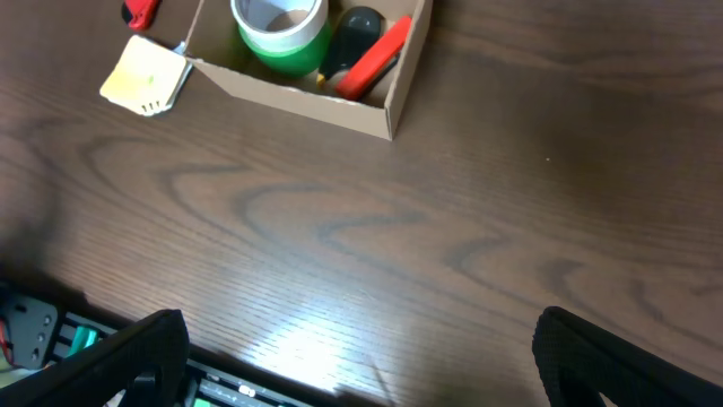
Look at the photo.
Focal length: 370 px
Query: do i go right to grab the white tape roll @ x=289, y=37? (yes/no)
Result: no
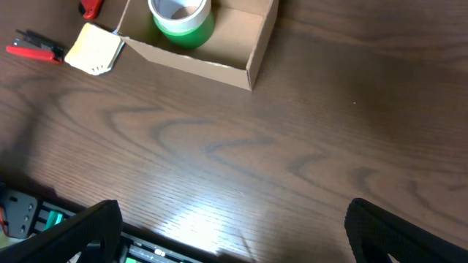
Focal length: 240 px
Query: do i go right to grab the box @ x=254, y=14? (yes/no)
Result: yes
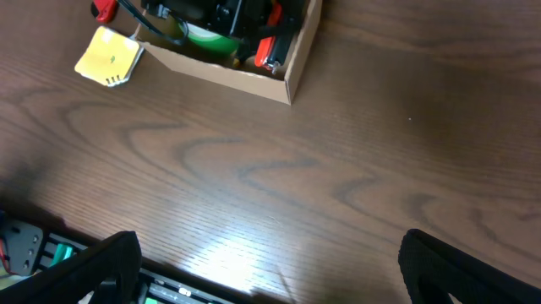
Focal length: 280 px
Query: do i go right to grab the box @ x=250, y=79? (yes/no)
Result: no
